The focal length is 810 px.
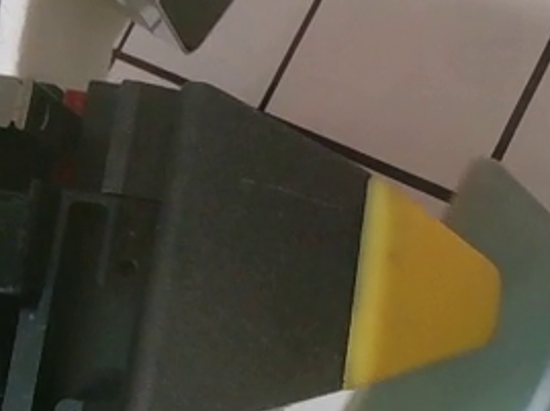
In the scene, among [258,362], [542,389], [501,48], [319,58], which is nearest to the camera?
[258,362]

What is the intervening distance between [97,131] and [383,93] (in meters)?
0.139

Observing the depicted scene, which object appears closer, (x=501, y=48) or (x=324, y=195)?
(x=324, y=195)

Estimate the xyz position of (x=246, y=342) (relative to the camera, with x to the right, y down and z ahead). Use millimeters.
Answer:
(-4, 22, 130)

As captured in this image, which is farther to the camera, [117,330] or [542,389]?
[542,389]

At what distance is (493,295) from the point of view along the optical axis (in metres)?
0.152

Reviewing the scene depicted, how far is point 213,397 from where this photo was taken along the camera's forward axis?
0.424 ft

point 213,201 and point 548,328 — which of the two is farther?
point 548,328

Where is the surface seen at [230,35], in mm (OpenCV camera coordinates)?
(-17, -68, 327)

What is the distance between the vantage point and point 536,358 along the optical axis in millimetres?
201

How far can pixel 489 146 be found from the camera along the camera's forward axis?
0.774 ft

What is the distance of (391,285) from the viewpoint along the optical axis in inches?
5.23

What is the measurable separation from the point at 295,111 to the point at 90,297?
0.545 feet

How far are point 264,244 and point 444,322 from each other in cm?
3.6

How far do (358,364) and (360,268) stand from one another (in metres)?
0.016

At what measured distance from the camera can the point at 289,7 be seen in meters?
0.311

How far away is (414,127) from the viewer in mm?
256

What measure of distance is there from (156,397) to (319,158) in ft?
0.150

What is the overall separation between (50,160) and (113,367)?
0.129 feet

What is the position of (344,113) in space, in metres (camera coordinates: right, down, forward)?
(0.024, -0.032, 0.276)

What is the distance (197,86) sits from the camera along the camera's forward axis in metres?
0.135

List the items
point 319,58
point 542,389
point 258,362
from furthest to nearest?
1. point 319,58
2. point 542,389
3. point 258,362

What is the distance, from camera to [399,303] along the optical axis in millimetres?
134
